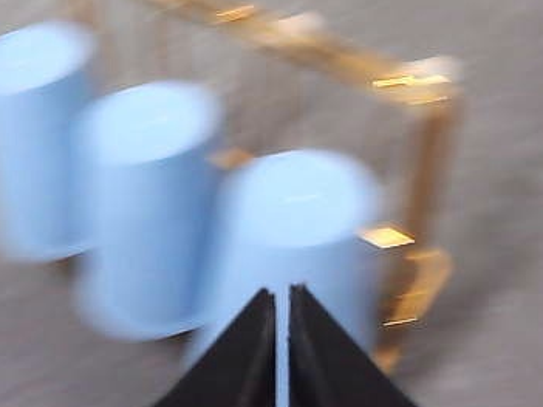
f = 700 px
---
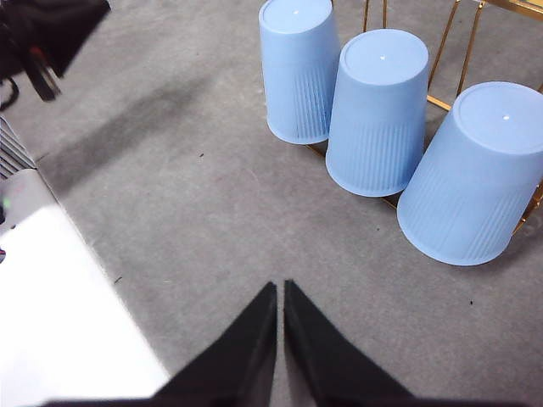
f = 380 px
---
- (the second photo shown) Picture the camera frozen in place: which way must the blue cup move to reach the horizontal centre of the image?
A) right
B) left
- B) left
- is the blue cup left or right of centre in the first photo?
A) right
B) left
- B) left
